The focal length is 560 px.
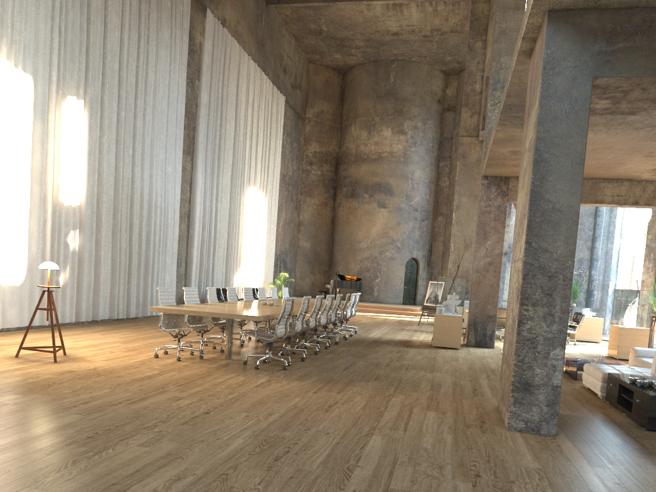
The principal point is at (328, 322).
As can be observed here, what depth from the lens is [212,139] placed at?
55.3 ft

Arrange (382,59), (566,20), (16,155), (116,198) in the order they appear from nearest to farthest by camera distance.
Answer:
(566,20) < (16,155) < (116,198) < (382,59)

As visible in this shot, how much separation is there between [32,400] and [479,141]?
17.4 m

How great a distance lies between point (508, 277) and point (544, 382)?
21261mm

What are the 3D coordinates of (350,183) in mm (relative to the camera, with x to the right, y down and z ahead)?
(1097, -6688, 27167)

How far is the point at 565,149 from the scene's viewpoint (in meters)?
5.09

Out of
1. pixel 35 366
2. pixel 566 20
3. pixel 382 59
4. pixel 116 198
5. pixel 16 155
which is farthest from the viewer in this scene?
pixel 382 59

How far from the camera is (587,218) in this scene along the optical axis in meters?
18.1

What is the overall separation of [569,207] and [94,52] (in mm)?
10184

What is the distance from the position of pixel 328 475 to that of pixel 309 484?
0.77 feet

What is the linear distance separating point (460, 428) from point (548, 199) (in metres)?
2.26

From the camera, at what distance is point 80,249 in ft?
37.4

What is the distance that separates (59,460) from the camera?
3.70 metres

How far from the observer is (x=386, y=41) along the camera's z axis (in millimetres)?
24040

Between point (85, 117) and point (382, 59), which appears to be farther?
point (382, 59)

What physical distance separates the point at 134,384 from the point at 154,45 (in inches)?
409

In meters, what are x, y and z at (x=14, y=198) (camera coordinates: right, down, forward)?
(-5.32, -2.09, 9.56)

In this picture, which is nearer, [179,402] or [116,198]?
[179,402]

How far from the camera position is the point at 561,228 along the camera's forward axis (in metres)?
5.14

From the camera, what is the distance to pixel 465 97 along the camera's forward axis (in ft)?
63.3

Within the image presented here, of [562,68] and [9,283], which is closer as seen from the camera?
[562,68]

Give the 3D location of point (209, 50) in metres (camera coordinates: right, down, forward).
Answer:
(-3.40, -7.83, 16.22)

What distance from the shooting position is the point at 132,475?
352cm
